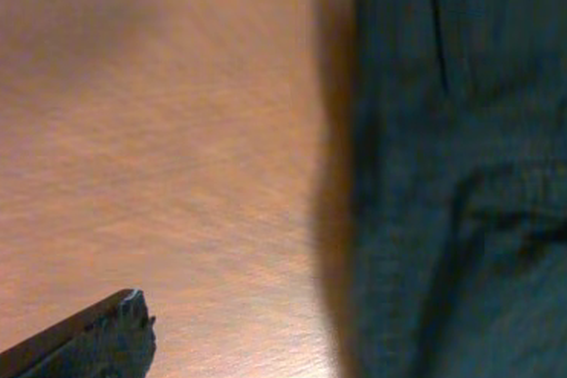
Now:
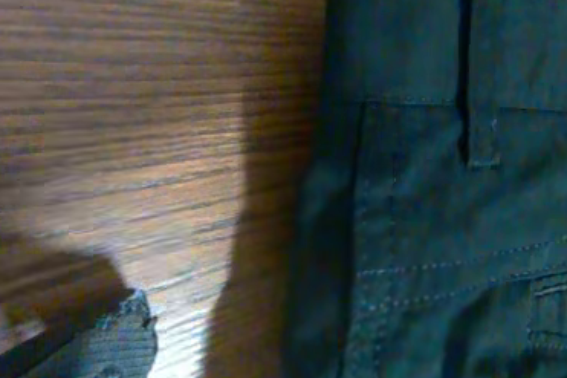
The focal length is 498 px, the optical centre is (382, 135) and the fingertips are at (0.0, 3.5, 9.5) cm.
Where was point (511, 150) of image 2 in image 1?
[482, 81]
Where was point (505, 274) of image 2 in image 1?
[489, 162]
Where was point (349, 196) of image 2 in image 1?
[373, 117]
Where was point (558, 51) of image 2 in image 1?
[517, 16]
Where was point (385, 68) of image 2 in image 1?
[387, 45]
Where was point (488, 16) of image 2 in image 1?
[450, 6]
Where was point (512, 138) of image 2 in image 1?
[482, 74]
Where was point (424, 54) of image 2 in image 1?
[410, 32]
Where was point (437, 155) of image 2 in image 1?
[426, 88]
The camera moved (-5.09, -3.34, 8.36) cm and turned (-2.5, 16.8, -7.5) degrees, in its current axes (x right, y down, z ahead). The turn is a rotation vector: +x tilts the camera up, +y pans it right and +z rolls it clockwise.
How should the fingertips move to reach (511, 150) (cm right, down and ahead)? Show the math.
Match in image 1: (482, 81)
Lens distortion: small
With the camera's turn undone = (482, 81) rotated by (2.5, -16.8, 7.5) degrees = (343, 64)
Parallax in x = 343 - 511 = -168 px
Pixels from centre = 343 - 382 = -39 px
Depth = (focal length * move right - pixels from centre * move ahead) / parallax = (498 * (-5.09) - (-39) * 8.36) / (-168) = (-2534.82 - (-326.04)) / (-168) = -2208.78 / (-168) = 13.1 cm
Right of the camera = (x - centre x) * depth / focal length = (511 - 382) * 13.1 / 498 = 3.4 cm
Down from the camera = (y - centre y) * depth / focal length = (150 - 135) * 13.1 / 498 = 0.4 cm
Offset = (right, down, depth) - fingertips = (3.4, 0.4, 13.1) - (0.0, 3.5, 9.5) = (3.4, -3.1, 3.6) cm
Between the fingers? no
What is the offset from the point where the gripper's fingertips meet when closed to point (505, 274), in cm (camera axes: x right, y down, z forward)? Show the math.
Match in image 1: (489, 162)
Lens distortion: small
With the camera's turn undone = (489, 162) rotated by (2.5, -16.8, 7.5) degrees = (339, 144)
Parallax in x = 339 - 505 = -166 px
Pixels from centre = 339 - 382 = -43 px
Depth = (focal length * move right - pixels from centre * move ahead) / parallax = (498 * (-5.09) - (-43) * 8.36) / (-166) = (-2534.82 - (-359.48)) / (-166) = -2175.34 / (-166) = 13.1 cm
Right of the camera = (x - centre x) * depth / focal length = (505 - 382) * 13.1 / 498 = 3.2 cm
Down from the camera = (y - centre y) * depth / focal length = (274 - 135) * 13.1 / 498 = 3.7 cm
Offset = (right, down, depth) - fingertips = (3.2, 3.7, 13.1) - (0.0, 3.5, 9.5) = (3.2, 0.2, 3.6) cm
Between the fingers? no
